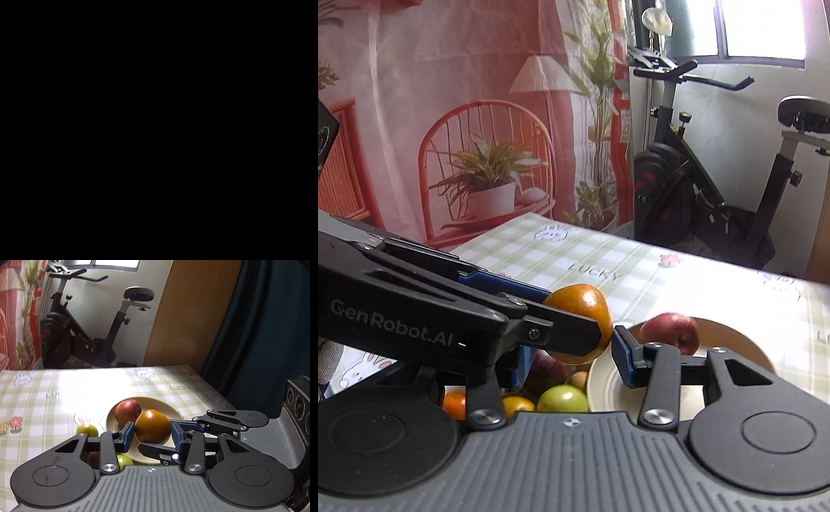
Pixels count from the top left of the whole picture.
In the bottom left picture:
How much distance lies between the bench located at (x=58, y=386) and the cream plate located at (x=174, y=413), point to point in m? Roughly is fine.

0.36

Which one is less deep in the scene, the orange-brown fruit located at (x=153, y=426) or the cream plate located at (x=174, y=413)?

orange-brown fruit

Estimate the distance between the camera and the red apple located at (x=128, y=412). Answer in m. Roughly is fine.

0.31

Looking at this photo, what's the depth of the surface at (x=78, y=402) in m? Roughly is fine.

0.36

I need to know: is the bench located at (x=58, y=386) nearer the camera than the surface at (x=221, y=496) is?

No

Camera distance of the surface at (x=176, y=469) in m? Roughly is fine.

0.06

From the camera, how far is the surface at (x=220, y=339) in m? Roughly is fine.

0.63

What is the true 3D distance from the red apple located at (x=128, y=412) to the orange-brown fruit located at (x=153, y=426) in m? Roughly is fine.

0.17

